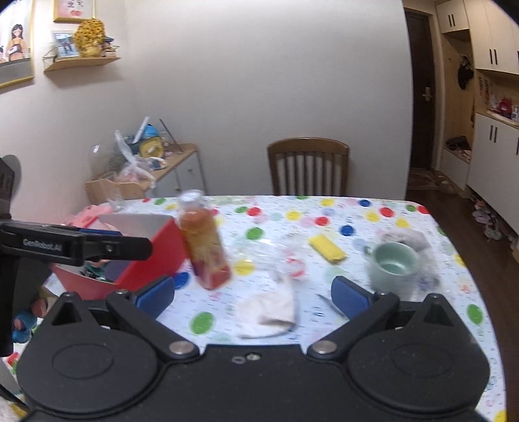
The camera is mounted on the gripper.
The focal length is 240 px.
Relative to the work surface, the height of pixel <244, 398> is 0.286 metres.
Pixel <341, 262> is 0.000 metres above the work surface.
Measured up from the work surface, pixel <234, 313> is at 0.000 metres.
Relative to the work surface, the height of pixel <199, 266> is 0.059 metres.
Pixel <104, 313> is 0.275 metres above the work surface.
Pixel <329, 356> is 0.279 metres above the work surface.
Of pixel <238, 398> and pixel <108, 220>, pixel <108, 220> is lower.
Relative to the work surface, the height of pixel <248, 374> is 0.284 metres.
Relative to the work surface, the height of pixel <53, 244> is 0.279 metres.
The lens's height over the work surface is 0.338 metres.
